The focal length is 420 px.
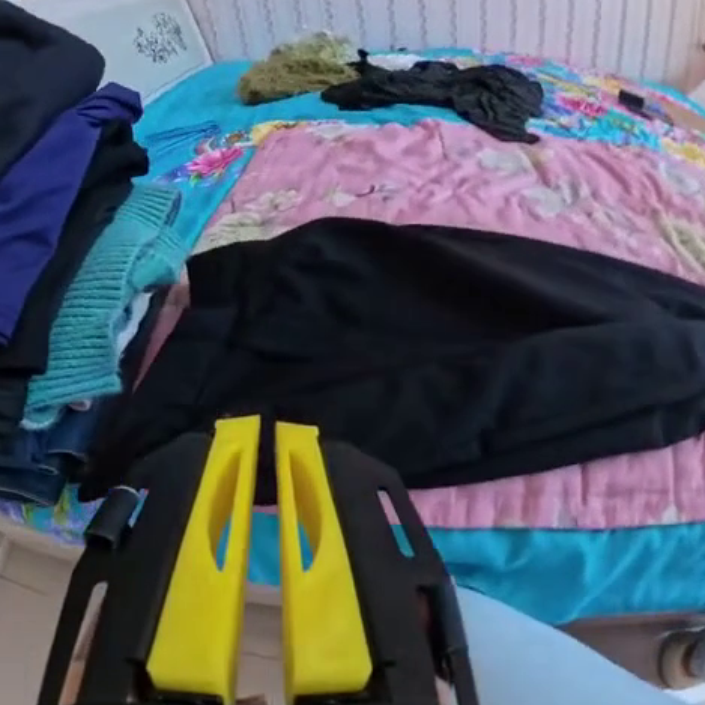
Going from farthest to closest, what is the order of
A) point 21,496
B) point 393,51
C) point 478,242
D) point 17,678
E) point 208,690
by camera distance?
1. point 393,51
2. point 17,678
3. point 478,242
4. point 21,496
5. point 208,690

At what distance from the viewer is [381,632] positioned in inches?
2.46

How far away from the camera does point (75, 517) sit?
1.219 feet

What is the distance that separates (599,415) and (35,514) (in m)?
0.61

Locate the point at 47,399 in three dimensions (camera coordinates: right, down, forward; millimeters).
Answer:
(-245, 31, 283)

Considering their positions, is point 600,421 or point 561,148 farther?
point 561,148

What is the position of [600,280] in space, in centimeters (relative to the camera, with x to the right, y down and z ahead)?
(31.0, -9.6, 49.1)

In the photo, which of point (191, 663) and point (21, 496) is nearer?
point (191, 663)

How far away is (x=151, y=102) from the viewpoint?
129.8 cm

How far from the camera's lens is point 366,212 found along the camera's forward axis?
638mm

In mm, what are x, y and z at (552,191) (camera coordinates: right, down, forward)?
(363, -291, 709)

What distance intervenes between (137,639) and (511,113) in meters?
1.22

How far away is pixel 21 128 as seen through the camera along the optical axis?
263 mm

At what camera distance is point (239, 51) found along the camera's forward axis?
179.6 centimetres

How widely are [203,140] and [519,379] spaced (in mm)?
987

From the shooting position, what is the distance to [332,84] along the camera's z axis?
1.14m

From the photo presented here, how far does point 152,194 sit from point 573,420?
1.557ft

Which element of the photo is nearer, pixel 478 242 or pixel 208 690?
pixel 208 690

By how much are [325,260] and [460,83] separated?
100.4cm

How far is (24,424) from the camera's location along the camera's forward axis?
0.28m

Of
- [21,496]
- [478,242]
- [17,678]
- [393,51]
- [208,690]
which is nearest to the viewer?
[208,690]

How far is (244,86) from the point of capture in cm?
119.8

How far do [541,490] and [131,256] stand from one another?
41.9 cm
